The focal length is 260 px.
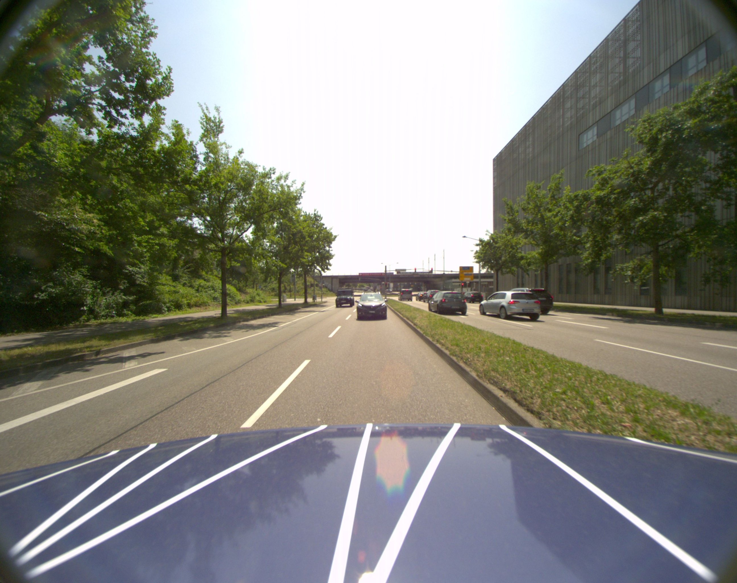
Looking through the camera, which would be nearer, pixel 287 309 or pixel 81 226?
pixel 81 226

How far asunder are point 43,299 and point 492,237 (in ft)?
120

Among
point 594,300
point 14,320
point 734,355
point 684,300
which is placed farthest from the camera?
point 594,300

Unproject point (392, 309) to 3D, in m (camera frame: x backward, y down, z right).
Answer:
(-20.17, 1.20, 1.79)

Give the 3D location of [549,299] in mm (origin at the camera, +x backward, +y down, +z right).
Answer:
(-16221, 295, 11232)

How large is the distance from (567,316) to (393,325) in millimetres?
12359

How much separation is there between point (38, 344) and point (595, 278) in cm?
4035

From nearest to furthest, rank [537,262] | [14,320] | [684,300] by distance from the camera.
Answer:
[14,320], [684,300], [537,262]

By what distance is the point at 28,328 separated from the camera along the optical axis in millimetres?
11123

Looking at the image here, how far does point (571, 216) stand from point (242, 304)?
102 feet

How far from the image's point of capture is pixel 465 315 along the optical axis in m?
15.6

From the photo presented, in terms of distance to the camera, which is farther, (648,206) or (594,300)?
(594,300)

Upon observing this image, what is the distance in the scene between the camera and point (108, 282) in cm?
1720

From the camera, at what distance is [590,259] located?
18.5m

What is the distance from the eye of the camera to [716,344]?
7.83m

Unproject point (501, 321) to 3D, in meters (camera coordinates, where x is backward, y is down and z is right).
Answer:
(-13.35, 1.39, 6.79)

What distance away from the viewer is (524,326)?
37.9 feet

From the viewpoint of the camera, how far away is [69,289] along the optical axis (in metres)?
12.6

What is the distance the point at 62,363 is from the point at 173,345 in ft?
8.59

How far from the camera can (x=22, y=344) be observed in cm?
890

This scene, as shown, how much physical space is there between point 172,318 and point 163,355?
1123 cm

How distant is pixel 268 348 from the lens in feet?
26.8

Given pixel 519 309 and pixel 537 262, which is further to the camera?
pixel 537 262
